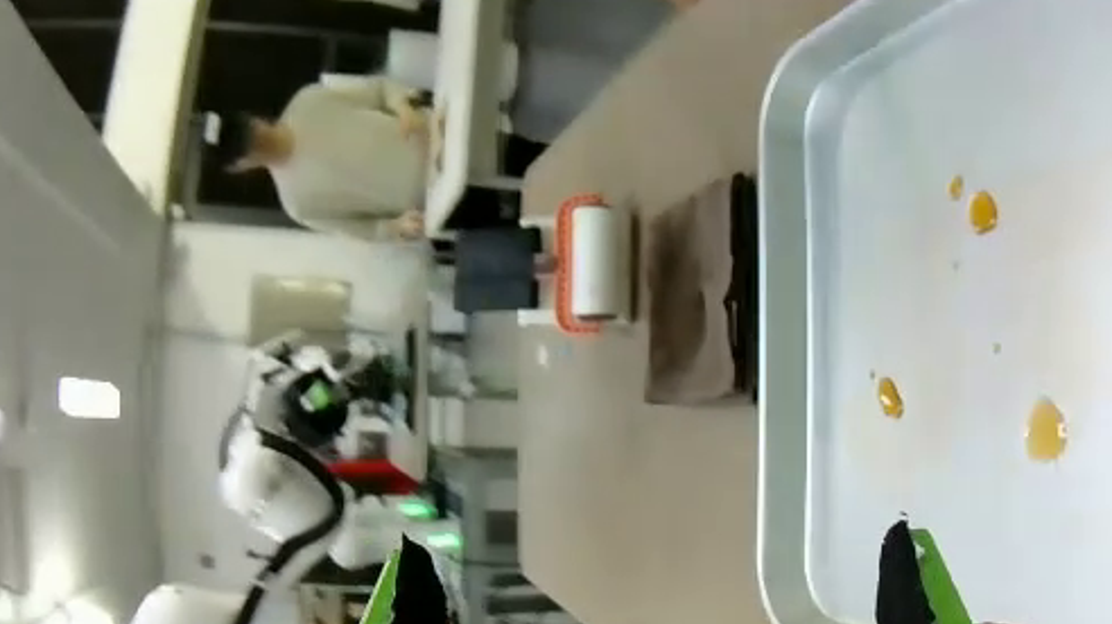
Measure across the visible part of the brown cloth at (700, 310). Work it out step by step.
Actual size ≈ 16.2 cm
Edge pixels: (699, 193), (702, 404)
Size in the image = √((702 - 699)² + (404 - 193)²) = 211 px
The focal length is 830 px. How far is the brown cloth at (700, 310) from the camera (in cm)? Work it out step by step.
Depth = focal length · actual size / size in the image = 830 · 16.2 / 211 = 63.7 cm
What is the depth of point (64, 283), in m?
3.452
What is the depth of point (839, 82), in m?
0.474
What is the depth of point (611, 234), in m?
0.771
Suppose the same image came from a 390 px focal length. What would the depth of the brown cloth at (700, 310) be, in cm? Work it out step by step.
Depth = focal length · actual size / size in the image = 390 · 16.2 / 211 = 29.9 cm
